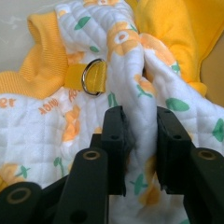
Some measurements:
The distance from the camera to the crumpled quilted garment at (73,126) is 14.1 cm.
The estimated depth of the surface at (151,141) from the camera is 7.6 cm.
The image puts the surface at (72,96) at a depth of 15.3 cm.
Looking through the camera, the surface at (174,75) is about 10.2 cm away.
